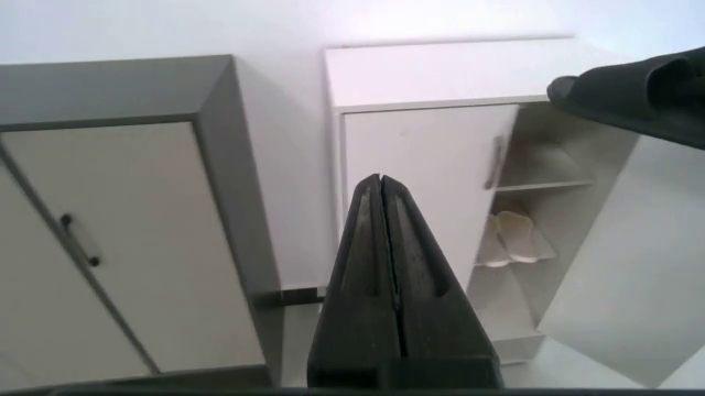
If the image were displayed upside down on a monitor, which of the metal handle at (496, 158) or the white slipper would a viewer see further down the screen?
=> The metal handle.
Which would a vertical shutter slit moving right-to-left across the frame expose last, the white slipper or the black handle at (91, 259)?
=> The black handle.
After a left-right mirror of this image, would the black handle at (91, 259) sit in the right or left half?
=> Right.
Does the metal handle at (496, 158) fall short of being as close to the camera as the white slipper?
=> No.
